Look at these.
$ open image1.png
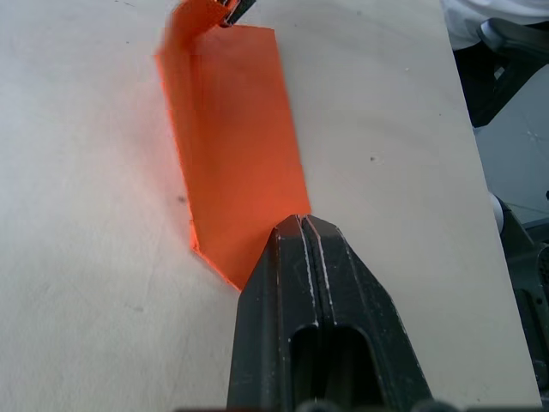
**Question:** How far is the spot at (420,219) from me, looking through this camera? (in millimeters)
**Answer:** ~121 millimetres

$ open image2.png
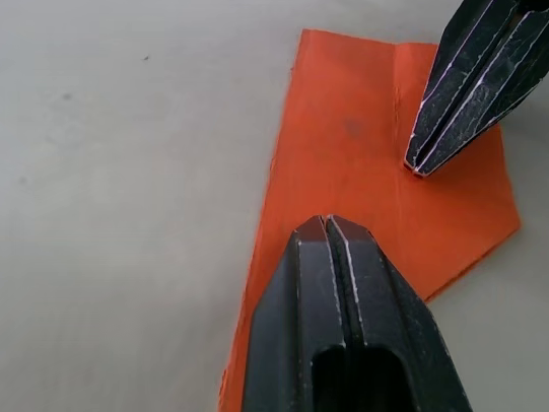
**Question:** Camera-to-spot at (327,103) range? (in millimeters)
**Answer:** ~132 millimetres

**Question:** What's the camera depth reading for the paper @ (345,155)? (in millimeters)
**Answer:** ~119 millimetres

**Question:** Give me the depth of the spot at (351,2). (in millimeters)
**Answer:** ~181 millimetres

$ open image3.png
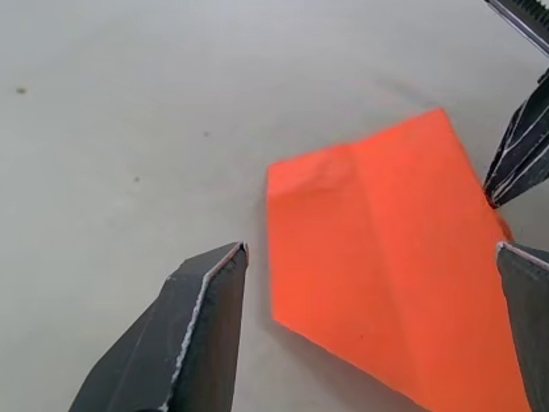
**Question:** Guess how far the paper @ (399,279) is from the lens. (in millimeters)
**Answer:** ~150 millimetres

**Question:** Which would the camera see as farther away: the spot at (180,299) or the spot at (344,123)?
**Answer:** the spot at (344,123)

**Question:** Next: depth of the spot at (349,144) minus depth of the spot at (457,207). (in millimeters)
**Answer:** ~45 millimetres

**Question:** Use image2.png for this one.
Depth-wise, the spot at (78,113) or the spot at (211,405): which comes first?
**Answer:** the spot at (211,405)

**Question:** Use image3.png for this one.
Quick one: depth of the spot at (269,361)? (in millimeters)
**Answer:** ~153 millimetres

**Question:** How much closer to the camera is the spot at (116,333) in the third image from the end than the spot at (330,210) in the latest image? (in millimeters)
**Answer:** 99 millimetres

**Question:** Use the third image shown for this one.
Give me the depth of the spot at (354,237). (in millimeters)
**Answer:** ~163 millimetres

